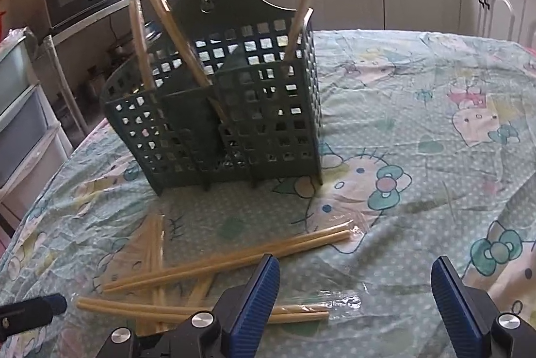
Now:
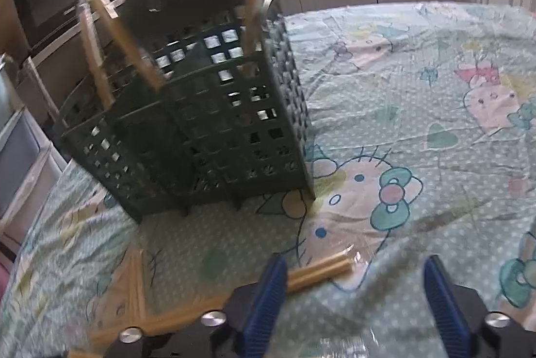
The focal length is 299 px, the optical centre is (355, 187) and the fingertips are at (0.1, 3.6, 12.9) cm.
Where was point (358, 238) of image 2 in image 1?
[357, 215]
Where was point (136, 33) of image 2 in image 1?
[184, 28]
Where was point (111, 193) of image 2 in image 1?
[138, 164]
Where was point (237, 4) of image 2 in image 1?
[277, 18]
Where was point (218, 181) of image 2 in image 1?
[242, 162]
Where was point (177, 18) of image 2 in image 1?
[223, 21]
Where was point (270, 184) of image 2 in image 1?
[286, 169]
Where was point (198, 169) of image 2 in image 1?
[226, 150]
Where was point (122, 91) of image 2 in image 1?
[166, 75]
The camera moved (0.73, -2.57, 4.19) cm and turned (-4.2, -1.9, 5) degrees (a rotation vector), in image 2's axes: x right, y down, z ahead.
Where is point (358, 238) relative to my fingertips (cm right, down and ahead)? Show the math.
In image 1: (357, 215)
Lens distortion: small
Corrected for the turn = (357, 215) rotated by (4.2, 1.9, -5) degrees = (368, 192)
Parallax in y = 192 − 238 = -46 px
Pixels from centre = 192 − 187 = 5 px
Depth = (focal length × move down − pixels from centre × move ahead) ÷ parallax = (299 × (-2.57) − 5 × 4.19) ÷ (-46) = (-768.43 − 20.95) ÷ (-46) = -789.38 ÷ (-46) = 17.2 cm
Right of the camera = (x − centre x) × depth ÷ focal length = (358 − 355) × 17.2 ÷ 299 = 0.2 cm
Down from the camera = (y − centre y) × depth ÷ focal length = (238 − 187) × 17.2 ÷ 299 = 2.9 cm
From the fingertips = (right, down, depth) − fingertips = (0.2, 2.9, 17.2) − (0.1, 3.6, 12.9) = (0.1, -0.7, 4.3) cm
Between the fingers? no
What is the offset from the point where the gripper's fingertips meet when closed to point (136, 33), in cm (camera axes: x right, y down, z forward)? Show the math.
In image 1: (184, 28)
Lens distortion: too large to triangulate
Estimated depth ≈ 15.0 cm
Right of the camera ≈ -15.9 cm
Down from the camera ≈ -11.2 cm
From the fingertips = (right, down, depth) − fingertips = (-15.9, -11.2, 15.0) − (0.1, 3.6, 12.9) = (-16.0, -14.8, 2.1) cm
Between the fingers? no
